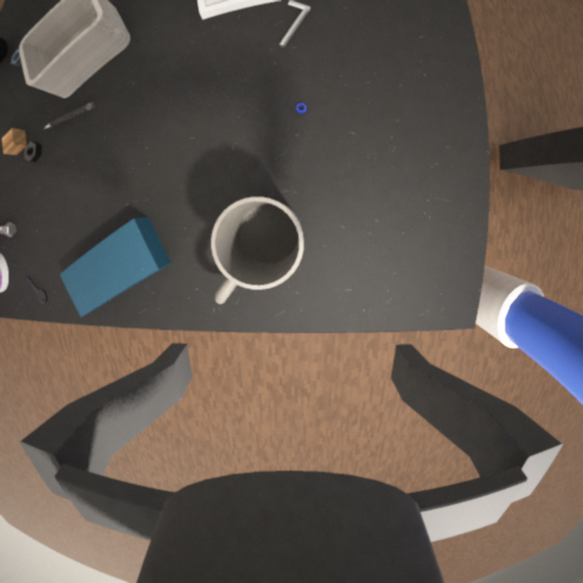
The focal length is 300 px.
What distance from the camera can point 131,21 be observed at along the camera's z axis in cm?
23.7

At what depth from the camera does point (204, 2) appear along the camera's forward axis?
0.736ft

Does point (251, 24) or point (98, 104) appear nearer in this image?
point (251, 24)

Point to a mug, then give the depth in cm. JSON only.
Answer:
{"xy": [256, 245], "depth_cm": 31.2}

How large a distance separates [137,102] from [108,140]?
57 mm

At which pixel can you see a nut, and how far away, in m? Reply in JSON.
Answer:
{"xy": [30, 151], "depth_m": 0.276}

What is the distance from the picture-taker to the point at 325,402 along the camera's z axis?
1254mm

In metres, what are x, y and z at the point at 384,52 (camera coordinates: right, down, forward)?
(0.105, -0.268, 0.253)

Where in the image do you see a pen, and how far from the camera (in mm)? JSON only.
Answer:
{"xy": [70, 115], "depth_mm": 264}

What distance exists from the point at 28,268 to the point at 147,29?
369 mm

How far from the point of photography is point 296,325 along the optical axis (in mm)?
340

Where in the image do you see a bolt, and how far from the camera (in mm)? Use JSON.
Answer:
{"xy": [8, 229], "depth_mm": 295}

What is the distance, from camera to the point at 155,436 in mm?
1348

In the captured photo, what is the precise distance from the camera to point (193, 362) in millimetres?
1215

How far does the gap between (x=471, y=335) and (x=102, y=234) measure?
4.450 ft

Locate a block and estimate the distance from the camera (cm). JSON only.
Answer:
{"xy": [115, 264], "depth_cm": 28.9}

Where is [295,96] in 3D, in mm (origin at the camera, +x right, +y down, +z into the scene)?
(4, -206, 272)

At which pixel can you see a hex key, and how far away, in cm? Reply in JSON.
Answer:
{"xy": [296, 22], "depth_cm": 24.0}

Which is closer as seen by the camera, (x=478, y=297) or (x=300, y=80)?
(x=300, y=80)

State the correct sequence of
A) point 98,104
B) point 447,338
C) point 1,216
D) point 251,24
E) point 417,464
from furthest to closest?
point 417,464
point 447,338
point 1,216
point 98,104
point 251,24

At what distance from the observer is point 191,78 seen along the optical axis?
26.5cm

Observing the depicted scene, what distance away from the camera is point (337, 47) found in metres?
0.25

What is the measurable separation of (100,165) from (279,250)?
0.805 feet
